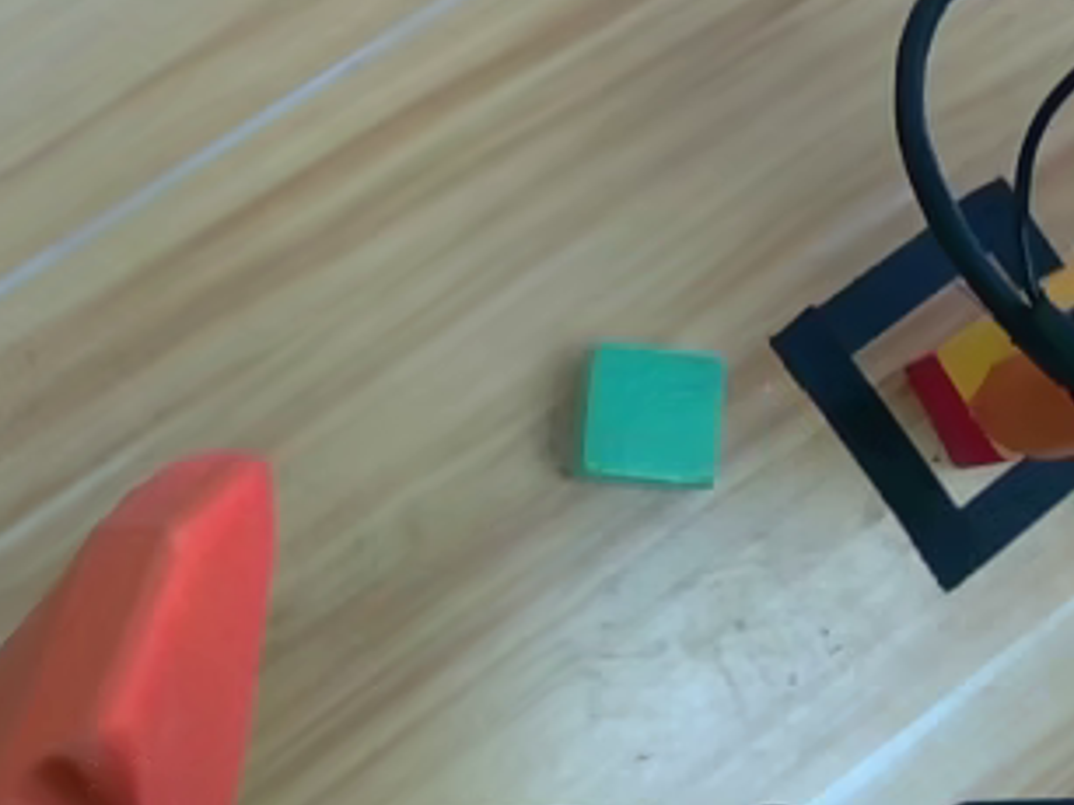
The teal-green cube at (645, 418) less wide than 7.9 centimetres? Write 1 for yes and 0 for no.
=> 1
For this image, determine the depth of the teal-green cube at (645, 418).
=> 409 millimetres.
